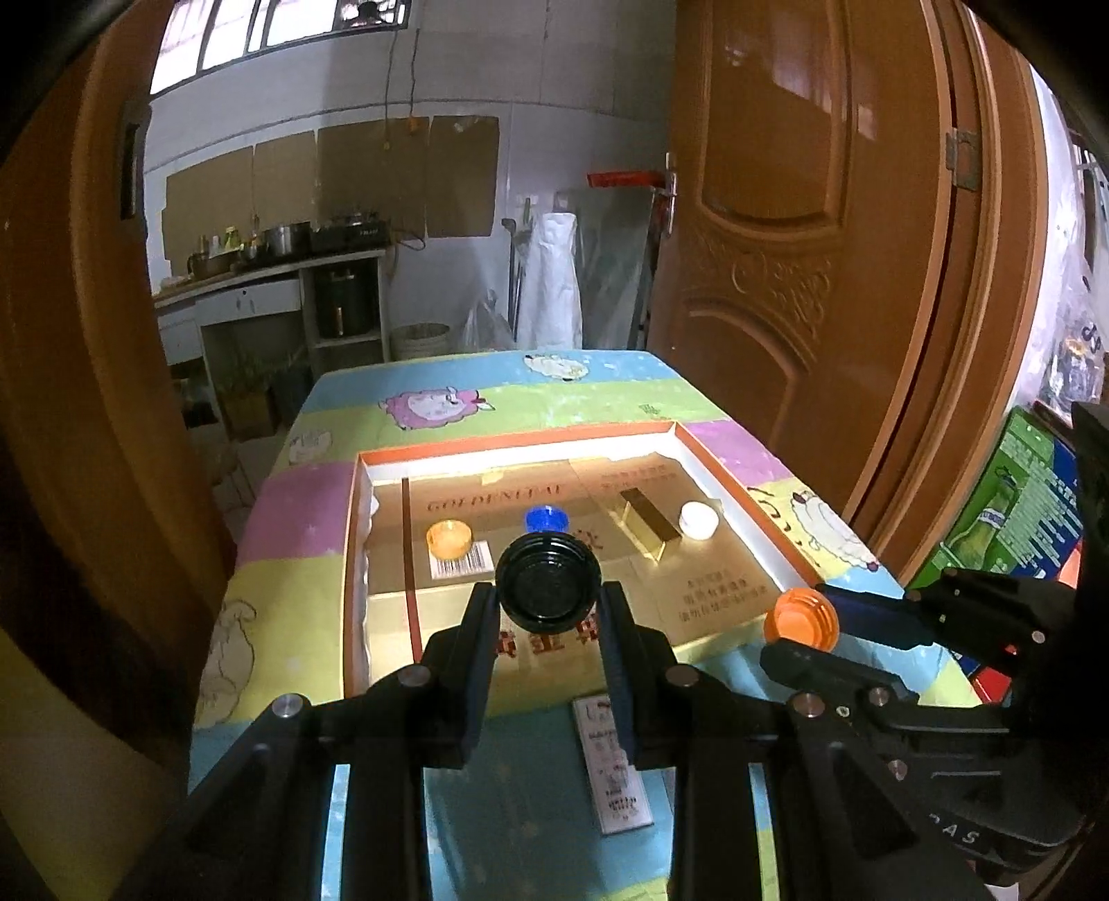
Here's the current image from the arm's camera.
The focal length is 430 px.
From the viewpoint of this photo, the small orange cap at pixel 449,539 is 28 cm away.
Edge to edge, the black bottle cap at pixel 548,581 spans 3 cm.
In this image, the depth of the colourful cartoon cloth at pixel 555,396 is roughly 51 cm.
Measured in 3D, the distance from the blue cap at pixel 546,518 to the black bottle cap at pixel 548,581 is 18 cm.
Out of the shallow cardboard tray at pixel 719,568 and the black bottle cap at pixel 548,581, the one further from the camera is the shallow cardboard tray.
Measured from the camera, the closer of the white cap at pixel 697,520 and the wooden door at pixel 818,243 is the white cap.
